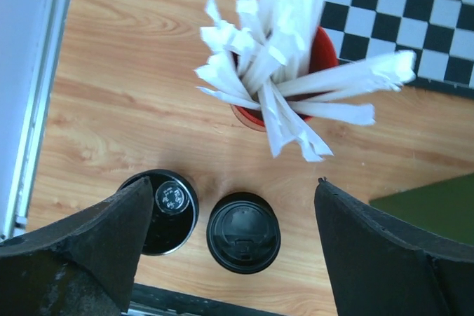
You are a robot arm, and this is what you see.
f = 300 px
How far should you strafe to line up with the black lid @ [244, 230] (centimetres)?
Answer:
right: 1.1 centimetres
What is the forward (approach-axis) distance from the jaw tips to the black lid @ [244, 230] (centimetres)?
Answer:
8.1 centimetres
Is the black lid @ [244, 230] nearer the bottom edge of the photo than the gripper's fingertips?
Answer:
yes
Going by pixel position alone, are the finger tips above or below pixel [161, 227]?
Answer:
above
